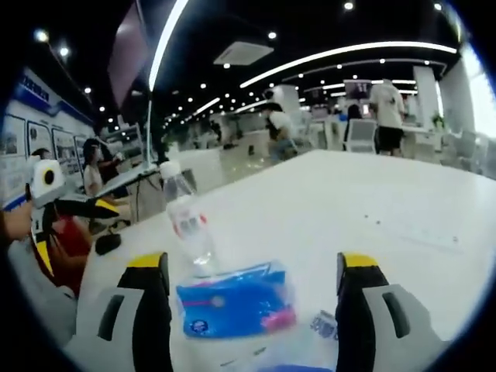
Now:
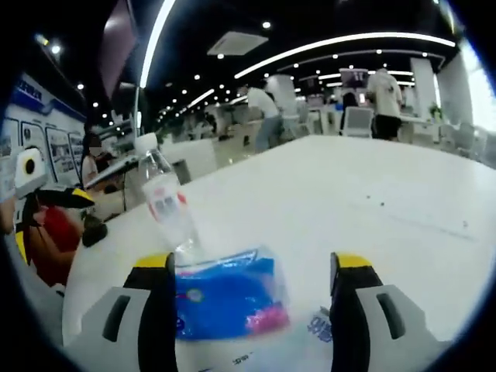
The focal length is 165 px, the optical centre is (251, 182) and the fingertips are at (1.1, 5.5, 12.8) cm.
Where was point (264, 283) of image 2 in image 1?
[276, 291]
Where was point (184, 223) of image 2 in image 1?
[204, 239]
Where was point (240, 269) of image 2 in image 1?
[255, 279]
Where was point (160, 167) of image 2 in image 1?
[184, 190]
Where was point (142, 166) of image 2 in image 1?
[167, 188]
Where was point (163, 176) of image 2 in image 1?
[186, 197]
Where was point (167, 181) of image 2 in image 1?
[191, 203]
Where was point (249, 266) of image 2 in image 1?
[263, 277]
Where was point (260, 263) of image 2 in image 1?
[273, 275]
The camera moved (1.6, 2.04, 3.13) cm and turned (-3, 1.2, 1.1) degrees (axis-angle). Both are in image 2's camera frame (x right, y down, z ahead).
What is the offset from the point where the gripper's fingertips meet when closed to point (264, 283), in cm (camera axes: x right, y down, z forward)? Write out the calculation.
Match in image 1: (276, 291)
Lens distortion: too large to triangulate
Depth ≈ 12.4 cm
Right of the camera ≈ 1.2 cm
Down from the camera ≈ 8.8 cm
Offset = (right, down, depth) - fingertips = (1.2, 8.8, 12.4) - (1.1, 5.5, 12.8) = (0.1, 3.3, -0.4) cm
Between the fingers? no
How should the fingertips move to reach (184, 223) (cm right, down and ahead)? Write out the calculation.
Match in image 1: (204, 239)
Lens distortion: too large to triangulate
Depth ≈ 21.0 cm
Right of the camera ≈ -9.2 cm
Down from the camera ≈ 5.6 cm
Offset = (right, down, depth) - fingertips = (-9.2, 5.6, 21.0) - (1.1, 5.5, 12.8) = (-10.3, 0.1, 8.2) cm
Between the fingers? no
